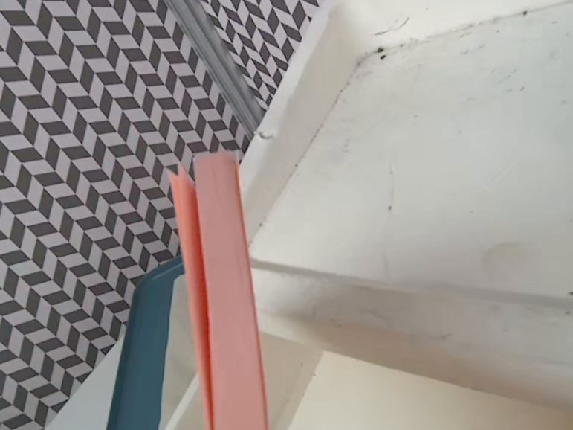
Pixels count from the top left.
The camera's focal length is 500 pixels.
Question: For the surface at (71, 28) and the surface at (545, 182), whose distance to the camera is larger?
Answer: surface at (71, 28)

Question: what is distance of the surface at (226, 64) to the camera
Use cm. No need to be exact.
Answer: 74

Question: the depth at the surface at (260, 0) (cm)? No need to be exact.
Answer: 62

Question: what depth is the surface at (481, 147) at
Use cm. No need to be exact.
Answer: 20

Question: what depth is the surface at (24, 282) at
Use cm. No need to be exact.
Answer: 61

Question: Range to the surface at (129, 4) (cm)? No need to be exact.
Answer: 65

